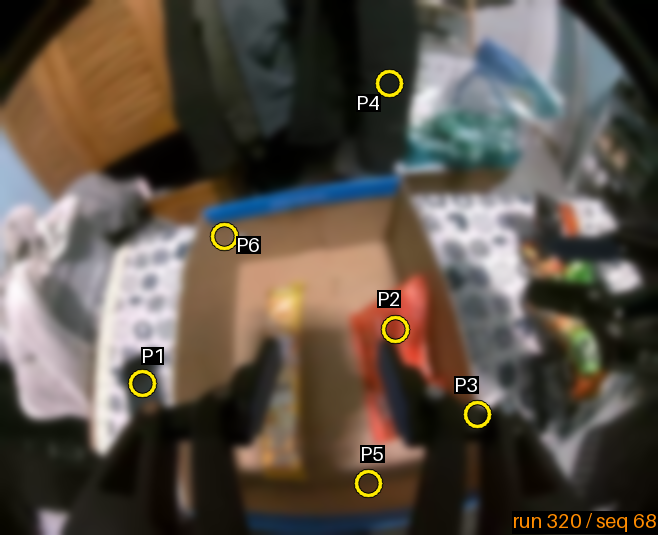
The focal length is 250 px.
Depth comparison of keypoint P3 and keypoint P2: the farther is keypoint P2.
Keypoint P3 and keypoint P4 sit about 47 cm from each other.
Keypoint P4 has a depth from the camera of 33 cm.
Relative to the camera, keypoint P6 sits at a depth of 29 cm.
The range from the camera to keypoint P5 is 20 cm.
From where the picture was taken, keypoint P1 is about 27 cm away.
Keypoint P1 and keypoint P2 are 35 cm apart.
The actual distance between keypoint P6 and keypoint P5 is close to 33 cm.
